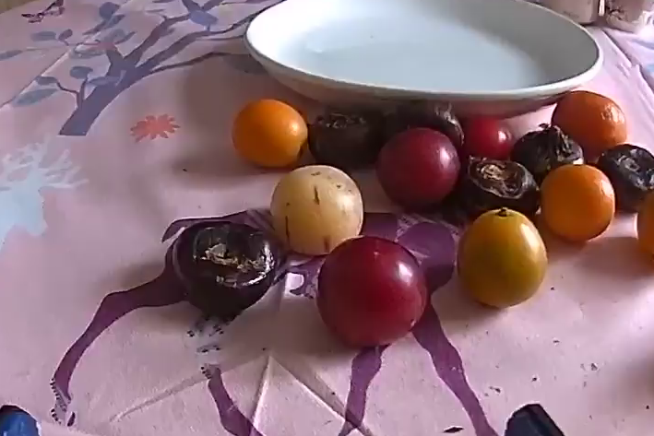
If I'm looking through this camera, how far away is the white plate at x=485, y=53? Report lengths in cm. 39.9 cm.
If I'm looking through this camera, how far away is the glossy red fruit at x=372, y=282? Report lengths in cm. 19.5 cm.
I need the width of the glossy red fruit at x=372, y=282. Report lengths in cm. 4.0 cm.
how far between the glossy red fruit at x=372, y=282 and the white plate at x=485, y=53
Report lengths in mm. 293 mm.
